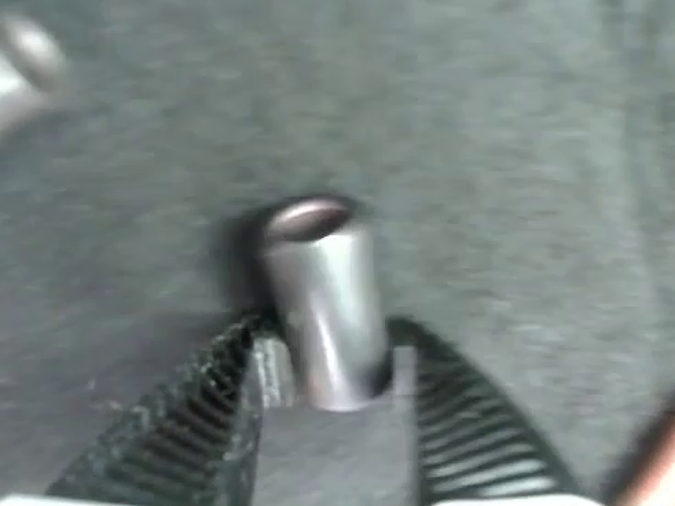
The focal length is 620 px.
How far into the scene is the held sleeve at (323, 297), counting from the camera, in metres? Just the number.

0.109

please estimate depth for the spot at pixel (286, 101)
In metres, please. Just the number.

0.111

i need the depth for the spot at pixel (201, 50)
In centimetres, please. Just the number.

10.7

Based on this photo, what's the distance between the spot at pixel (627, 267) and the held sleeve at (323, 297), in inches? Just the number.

2.5

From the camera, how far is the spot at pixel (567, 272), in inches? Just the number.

5.0

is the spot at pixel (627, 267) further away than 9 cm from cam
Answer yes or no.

yes

